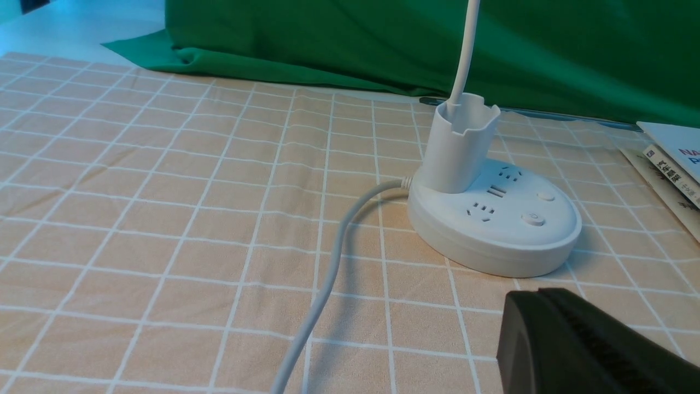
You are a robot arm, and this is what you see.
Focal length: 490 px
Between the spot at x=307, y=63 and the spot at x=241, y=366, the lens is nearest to the spot at x=241, y=366.
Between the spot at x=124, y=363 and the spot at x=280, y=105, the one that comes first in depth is the spot at x=124, y=363.
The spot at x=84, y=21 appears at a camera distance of 28.0 inches.
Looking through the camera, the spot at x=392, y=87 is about 25.5 inches away.
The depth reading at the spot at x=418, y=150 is 20.3 inches.
